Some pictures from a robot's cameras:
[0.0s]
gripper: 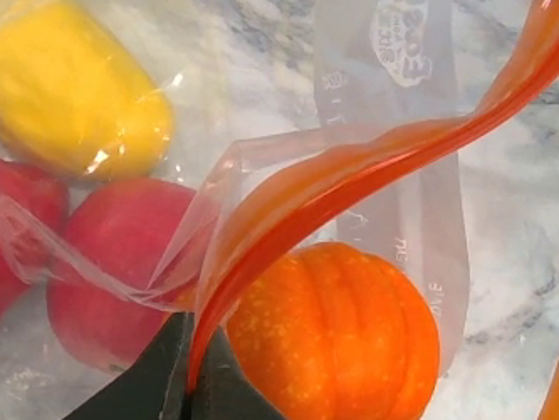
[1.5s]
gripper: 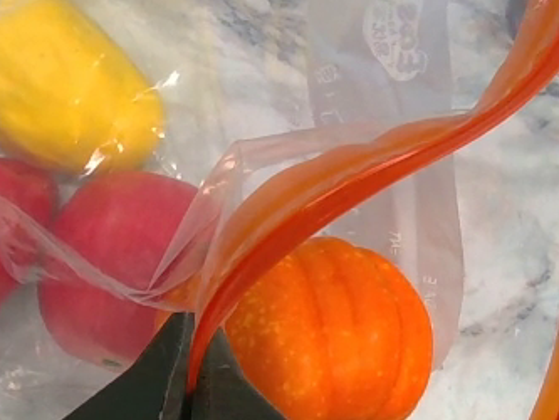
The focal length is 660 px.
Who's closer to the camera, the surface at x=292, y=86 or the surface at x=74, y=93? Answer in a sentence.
Looking at the surface at x=292, y=86 and the surface at x=74, y=93, the camera sits closer to the surface at x=74, y=93.
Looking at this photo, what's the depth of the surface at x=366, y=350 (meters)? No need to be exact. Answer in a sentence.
The picture puts the surface at x=366, y=350 at a depth of 0.17 meters.
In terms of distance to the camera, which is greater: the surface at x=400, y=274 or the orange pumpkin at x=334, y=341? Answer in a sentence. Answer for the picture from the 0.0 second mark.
Looking at the surface at x=400, y=274 and the orange pumpkin at x=334, y=341, the one further back is the surface at x=400, y=274.
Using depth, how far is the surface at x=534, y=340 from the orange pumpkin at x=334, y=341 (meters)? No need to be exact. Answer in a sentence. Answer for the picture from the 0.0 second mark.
The orange pumpkin at x=334, y=341 lies at a distance from the surface at x=534, y=340 of about 0.24 meters.
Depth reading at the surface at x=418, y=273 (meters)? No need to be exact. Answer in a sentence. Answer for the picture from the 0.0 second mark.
The range from the camera to the surface at x=418, y=273 is 0.35 meters.
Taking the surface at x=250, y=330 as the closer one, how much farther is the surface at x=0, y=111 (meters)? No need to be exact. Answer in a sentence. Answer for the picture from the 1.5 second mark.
The additional distance from the camera to the surface at x=0, y=111, beyond the surface at x=250, y=330, is 0.08 meters.
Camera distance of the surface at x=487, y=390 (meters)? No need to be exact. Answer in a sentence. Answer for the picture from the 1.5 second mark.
From where the picture was taken, the surface at x=487, y=390 is about 0.36 meters away.
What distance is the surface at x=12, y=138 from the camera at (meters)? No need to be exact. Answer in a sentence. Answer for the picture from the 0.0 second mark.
The surface at x=12, y=138 appears at a camera distance of 0.24 meters.
